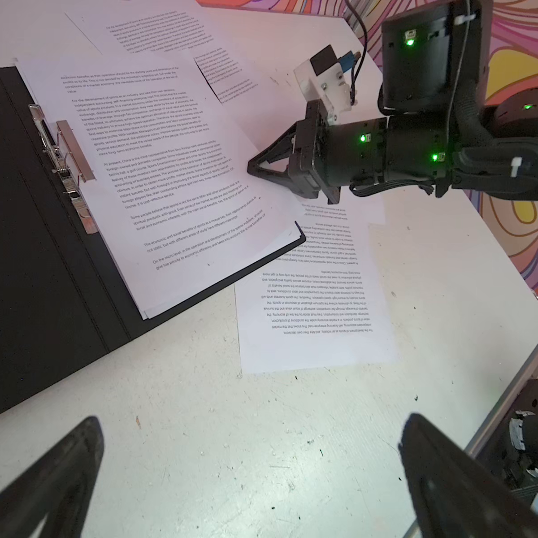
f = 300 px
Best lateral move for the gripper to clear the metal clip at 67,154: right.
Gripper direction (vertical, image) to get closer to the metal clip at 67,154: up.
